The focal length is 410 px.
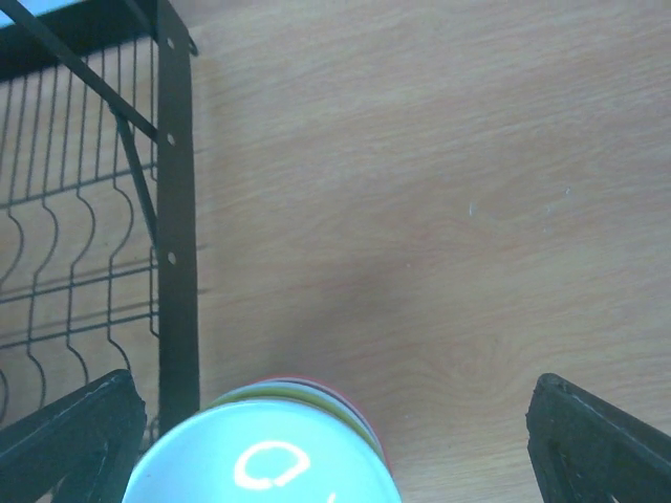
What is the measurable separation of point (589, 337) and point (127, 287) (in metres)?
0.342

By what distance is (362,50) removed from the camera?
36.2 cm

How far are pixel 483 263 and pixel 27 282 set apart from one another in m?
0.383

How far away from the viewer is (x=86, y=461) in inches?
3.12

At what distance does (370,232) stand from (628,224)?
0.173 meters

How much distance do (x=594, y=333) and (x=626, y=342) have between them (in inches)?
0.70

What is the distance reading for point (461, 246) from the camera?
0.292 metres

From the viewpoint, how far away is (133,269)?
0.342 meters

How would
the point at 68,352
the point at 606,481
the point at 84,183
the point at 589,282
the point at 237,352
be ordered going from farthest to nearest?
the point at 84,183
the point at 68,352
the point at 237,352
the point at 589,282
the point at 606,481

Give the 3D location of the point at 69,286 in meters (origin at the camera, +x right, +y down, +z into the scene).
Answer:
(-0.225, 0.033, 0.350)

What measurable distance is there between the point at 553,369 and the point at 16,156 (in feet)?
1.680

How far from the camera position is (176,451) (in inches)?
6.49

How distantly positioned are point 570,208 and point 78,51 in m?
0.478

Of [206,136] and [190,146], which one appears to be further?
[206,136]

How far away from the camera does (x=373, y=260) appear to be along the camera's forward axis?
0.302 m

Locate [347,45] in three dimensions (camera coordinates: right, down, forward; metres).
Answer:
(0.013, -0.182, 0.367)

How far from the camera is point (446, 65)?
33.9cm

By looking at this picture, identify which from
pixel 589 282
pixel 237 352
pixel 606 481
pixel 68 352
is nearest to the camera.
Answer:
pixel 606 481

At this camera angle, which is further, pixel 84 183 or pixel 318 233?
pixel 84 183

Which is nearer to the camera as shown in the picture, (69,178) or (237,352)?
(237,352)

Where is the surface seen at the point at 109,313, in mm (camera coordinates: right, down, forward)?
(-182, 53, 334)

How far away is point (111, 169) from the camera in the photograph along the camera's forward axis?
381 millimetres

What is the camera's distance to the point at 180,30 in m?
0.361
